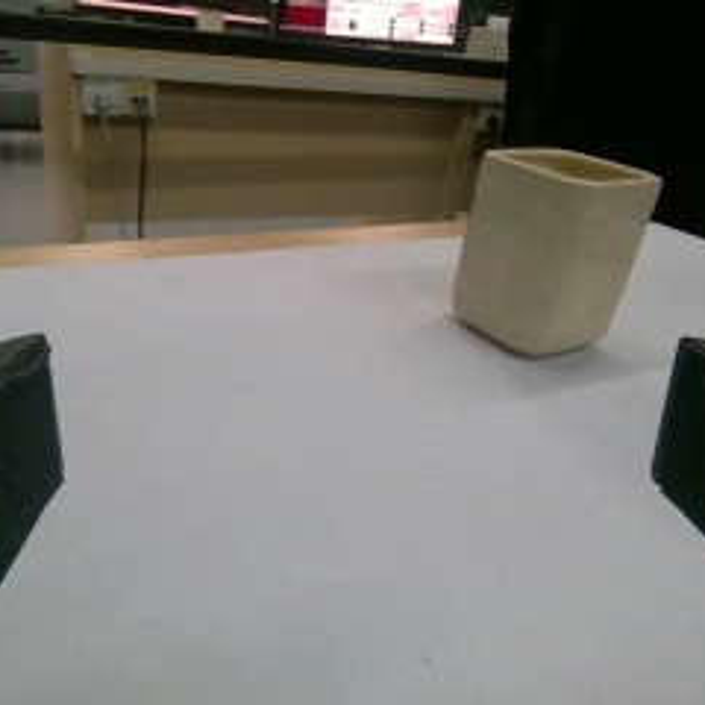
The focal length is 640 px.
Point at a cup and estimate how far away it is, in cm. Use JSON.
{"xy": [553, 251], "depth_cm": 34.9}
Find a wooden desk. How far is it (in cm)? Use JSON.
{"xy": [257, 145], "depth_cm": 173.2}
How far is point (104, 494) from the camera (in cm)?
24.9
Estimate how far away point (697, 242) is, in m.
0.661
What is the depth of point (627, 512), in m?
0.270
